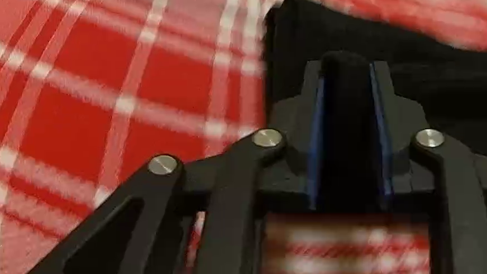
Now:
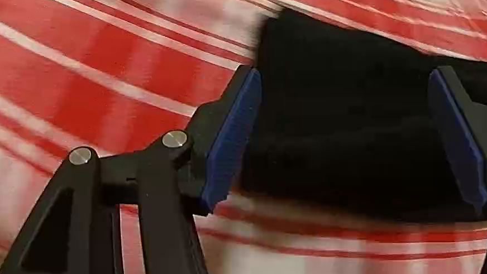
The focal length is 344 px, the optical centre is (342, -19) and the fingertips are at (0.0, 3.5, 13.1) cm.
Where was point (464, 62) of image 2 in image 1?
[470, 52]
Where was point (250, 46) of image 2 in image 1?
[259, 41]
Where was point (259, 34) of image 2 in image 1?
[266, 28]
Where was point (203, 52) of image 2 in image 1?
[207, 51]
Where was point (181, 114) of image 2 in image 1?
[193, 127]
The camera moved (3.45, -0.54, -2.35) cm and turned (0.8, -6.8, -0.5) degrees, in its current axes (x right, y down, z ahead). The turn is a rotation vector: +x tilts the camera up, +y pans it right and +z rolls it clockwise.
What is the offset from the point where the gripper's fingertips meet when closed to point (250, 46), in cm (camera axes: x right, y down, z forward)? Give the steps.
Same point in image 1: (259, 41)
Lens distortion: small
Without the rotation = (259, 41) rotated by (-0.8, 6.8, 0.5) degrees = (301, 44)
Disparity in x = 301 - 250 = 51 px
Pixels from centre = 301 - 342 = -41 px
Depth = (focal length × move right - pixels from centre × move ahead) / disparity = (344 × 3.45 - (-41) × (-2.35)) / 51 = (1186.8 - 96.35) / 51 = 1090.45 / 51 = 21.4 cm
Right of the camera ≈ -5.9 cm
Down from the camera ≈ 4.2 cm
Offset = (right, down, depth) - fingertips = (-5.9, 4.2, 21.4) - (0.0, 3.5, 13.1) = (-5.9, 0.7, 8.3) cm
If I closed now, would that point be between the fingertips? no
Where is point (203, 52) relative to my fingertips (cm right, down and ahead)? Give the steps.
Same point in image 1: (207, 51)
Lens distortion: too large to triangulate
Depth ≈ 18.3 cm
Right of the camera ≈ -8.0 cm
Down from the camera ≈ 4.1 cm
Offset = (right, down, depth) - fingertips = (-8.0, 4.1, 18.3) - (0.0, 3.5, 13.1) = (-8.0, 0.6, 5.2) cm
If I closed now, would that point be between the fingertips? no
